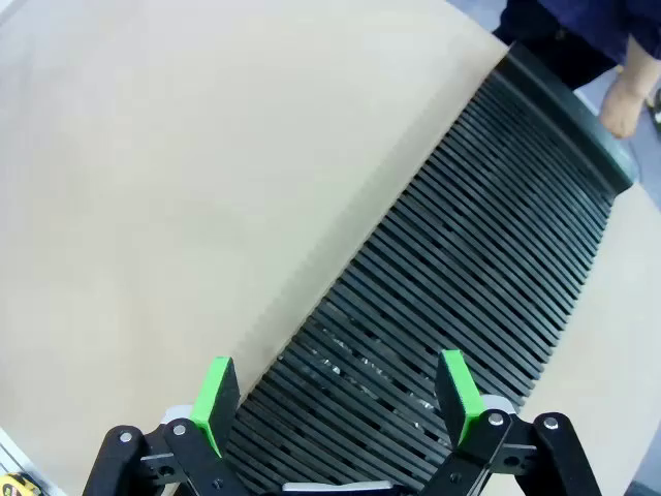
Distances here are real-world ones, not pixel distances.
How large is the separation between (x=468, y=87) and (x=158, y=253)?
11.84 inches

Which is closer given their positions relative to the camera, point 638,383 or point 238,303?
point 238,303

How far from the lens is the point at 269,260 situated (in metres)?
0.255

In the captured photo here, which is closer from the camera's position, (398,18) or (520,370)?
(520,370)

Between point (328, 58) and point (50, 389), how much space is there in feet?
1.158

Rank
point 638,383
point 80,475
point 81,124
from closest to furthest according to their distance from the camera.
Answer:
point 80,475
point 81,124
point 638,383

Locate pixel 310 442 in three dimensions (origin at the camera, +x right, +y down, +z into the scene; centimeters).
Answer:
(-1.4, 12.0, 22.0)

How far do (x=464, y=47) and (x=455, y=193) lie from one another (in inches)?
6.98

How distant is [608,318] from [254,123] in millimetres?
369

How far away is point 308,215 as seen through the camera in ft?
0.867

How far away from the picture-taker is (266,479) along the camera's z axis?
0.211m

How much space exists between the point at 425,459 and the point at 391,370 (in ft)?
0.235

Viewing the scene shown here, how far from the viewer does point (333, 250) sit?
263 mm

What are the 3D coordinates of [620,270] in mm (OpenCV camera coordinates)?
(296, 14, 301)

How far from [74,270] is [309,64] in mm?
249

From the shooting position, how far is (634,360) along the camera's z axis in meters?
0.289

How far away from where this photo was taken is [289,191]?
0.870 feet

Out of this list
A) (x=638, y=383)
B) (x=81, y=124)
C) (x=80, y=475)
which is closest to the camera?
(x=80, y=475)

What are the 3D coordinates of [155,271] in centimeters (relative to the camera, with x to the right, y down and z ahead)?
(-12.4, 1.0, 24.2)

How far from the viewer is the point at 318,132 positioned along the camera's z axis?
276 mm

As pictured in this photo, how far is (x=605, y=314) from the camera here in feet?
0.950

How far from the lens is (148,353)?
233 millimetres

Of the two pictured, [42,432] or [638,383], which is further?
[638,383]
